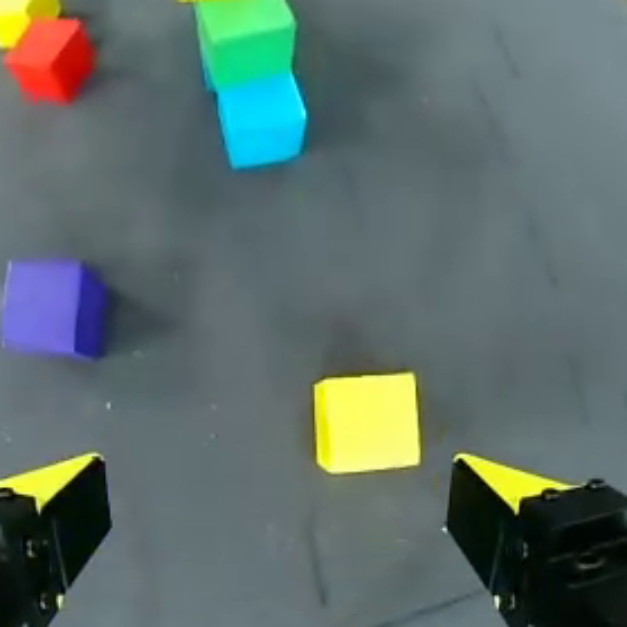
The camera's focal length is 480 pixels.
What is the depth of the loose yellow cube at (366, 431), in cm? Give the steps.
Physical size ≈ 3.0 cm
Opposite edges: (363, 376), (369, 471)
Apparent size = √((369 − 363)² + (471 − 376)²) = 95 px
Distance from the camera = focal length × physical size / apparent size = 480 × 3.0 / 95 = 15.2 cm
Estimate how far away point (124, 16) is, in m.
0.21
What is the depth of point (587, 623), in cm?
4.3
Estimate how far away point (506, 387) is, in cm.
18.1
